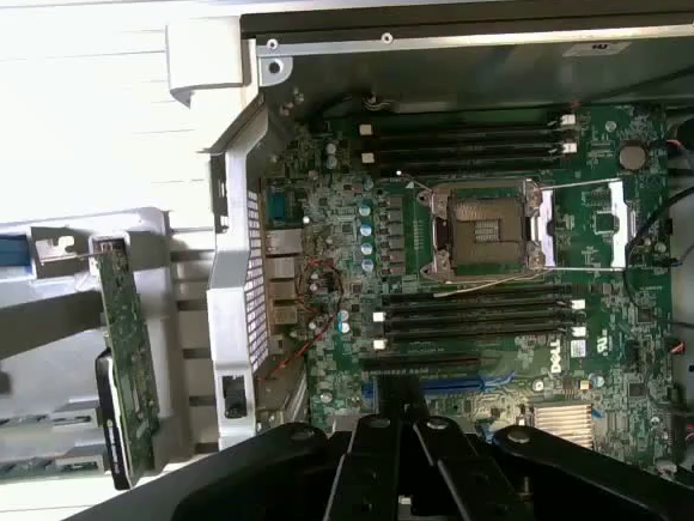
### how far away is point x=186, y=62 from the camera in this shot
Around 20.9 centimetres

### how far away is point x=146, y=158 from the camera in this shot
Around 38.0 centimetres

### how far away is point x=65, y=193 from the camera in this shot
Around 38.3 centimetres

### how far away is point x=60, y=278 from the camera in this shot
Around 37.8 centimetres

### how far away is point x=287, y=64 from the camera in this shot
Around 20.9 centimetres

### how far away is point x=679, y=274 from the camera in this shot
Around 36.7 centimetres

